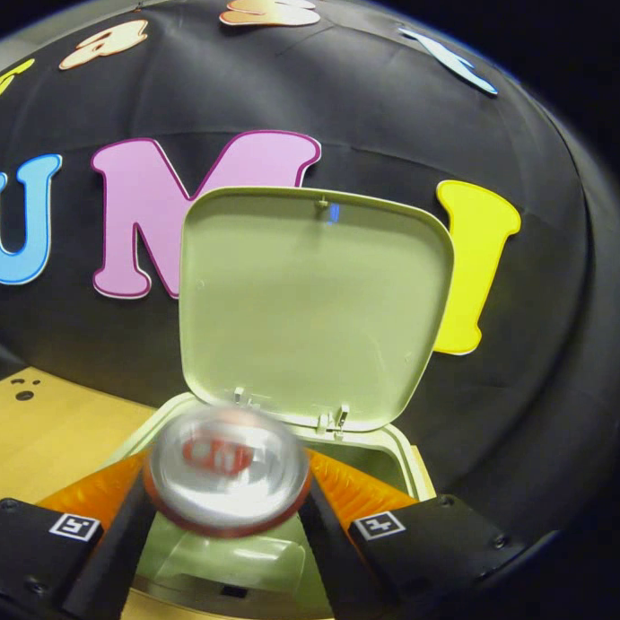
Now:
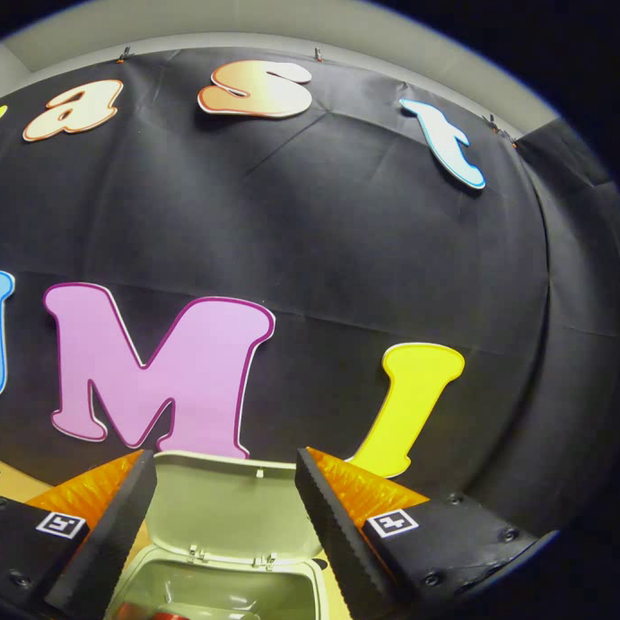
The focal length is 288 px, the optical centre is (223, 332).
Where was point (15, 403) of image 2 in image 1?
[57, 285]
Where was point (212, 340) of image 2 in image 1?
[259, 164]
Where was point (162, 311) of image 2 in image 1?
[208, 151]
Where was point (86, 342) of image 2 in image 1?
[134, 190]
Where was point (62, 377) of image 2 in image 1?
[107, 230]
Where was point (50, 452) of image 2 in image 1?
[90, 333]
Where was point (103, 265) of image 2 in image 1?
[150, 123]
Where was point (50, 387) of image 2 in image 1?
[94, 246]
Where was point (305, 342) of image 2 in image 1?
[354, 170]
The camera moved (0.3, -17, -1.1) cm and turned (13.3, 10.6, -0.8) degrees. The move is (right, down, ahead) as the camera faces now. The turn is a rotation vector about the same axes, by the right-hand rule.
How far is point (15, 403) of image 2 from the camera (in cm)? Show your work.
Same point in image 1: (57, 285)
Lens distortion: too large to triangulate
Depth by eye ~ 43.9 cm
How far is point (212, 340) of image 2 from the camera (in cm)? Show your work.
Same point in image 1: (259, 164)
Lens distortion: too large to triangulate
Depth by eye ~ 37.2 cm
